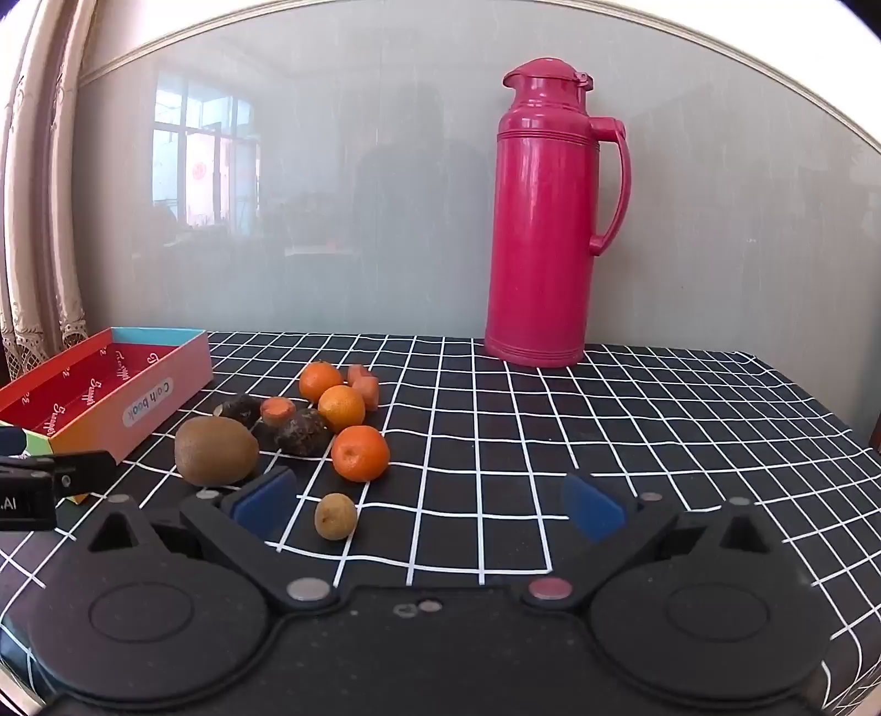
- After turning this image a quarter turn counterclockwise, is the tall pink plastic thermos jug above or below the large orange mandarin near (359, 451)?
- above
- Sorting the tall pink plastic thermos jug and the large orange mandarin near (359, 451) by pixel row counted from the top, smallest first, which ends up first in the list: the large orange mandarin near (359, 451) or the tall pink plastic thermos jug?
- the tall pink plastic thermos jug
- Packing a shelf left to right in the order shown in the photo, does the tall pink plastic thermos jug go in after or before the large orange mandarin near (359, 451)?
- after
- Which one could be packed into the other's tight-fitting case, the large orange mandarin near (359, 451) or the tall pink plastic thermos jug?
- the large orange mandarin
- If only a small patch of counter is free, is the tall pink plastic thermos jug the worse one to put there rather than the large orange mandarin near (359, 451)?
- yes
